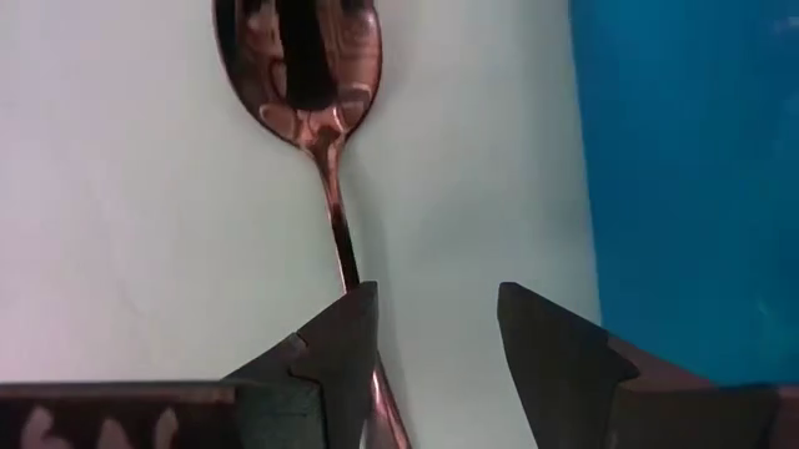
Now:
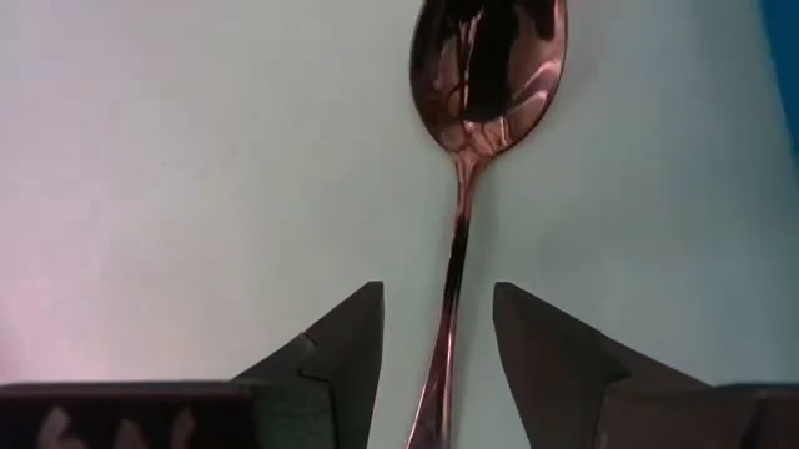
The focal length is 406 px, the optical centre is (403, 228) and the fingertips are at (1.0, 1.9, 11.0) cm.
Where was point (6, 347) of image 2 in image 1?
out of view
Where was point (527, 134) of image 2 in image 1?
[364, 118]
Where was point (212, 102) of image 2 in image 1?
out of view
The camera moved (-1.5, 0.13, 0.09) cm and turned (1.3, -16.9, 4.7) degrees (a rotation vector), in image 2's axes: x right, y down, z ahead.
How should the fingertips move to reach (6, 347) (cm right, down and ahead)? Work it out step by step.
Match in image 1: out of view, so can't triangulate
Depth by eye ≈ 14.4 cm
Right of the camera = (x - centre x) * depth / focal length = (6 - 403) * 14.4 / 406 = -14.1 cm
Down from the camera = (y - centre y) * depth / focal length = (347 - 228) * 14.4 / 406 = 4.2 cm
From the fingertips = (right, down, depth) - fingertips = (-14.1, 4.2, 14.4) - (1.0, 1.9, 11.0) = (-15.1, 2.3, 3.4) cm
Between the fingers? no
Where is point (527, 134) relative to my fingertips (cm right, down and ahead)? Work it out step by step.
Match in image 1: (364, 118)
Lens distortion: small
Without the rotation = (364, 118) rotated by (-1.3, 16.9, -4.7) degrees = (476, 125)
Disparity in x = 476 - 527 = -51 px
Pixels from centre = 476 - 403 = 73 px
Depth = (focal length * move right - pixels from centre * move ahead) / disparity = (406 * (-1.5) - 73 * 0.09) / (-51) = (-609 - 6.57) / (-51) = -615.57 / (-51) = 12.1 cm
Right of the camera = (x - centre x) * depth / focal length = (527 - 403) * 12.1 / 406 = 3.7 cm
Down from the camera = (y - centre y) * depth / focal length = (134 - 228) * 12.1 / 406 = -2.8 cm
From the fingertips = (right, down, depth) - fingertips = (3.7, -2.8, 12.1) - (1.0, 1.9, 11.0) = (2.7, -4.7, 1.1) cm
Between the fingers? no
